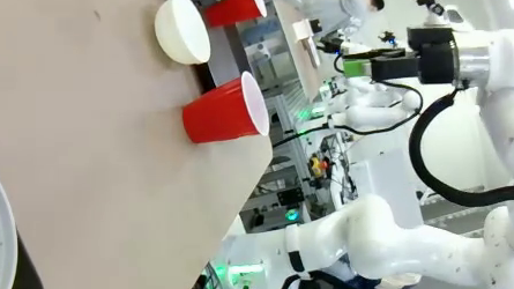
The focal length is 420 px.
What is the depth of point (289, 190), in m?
2.38
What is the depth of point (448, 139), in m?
3.63
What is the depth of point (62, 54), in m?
0.40
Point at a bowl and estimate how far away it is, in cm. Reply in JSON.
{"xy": [180, 30], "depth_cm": 55.4}
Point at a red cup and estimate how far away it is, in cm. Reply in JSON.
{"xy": [232, 111], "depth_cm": 57.8}
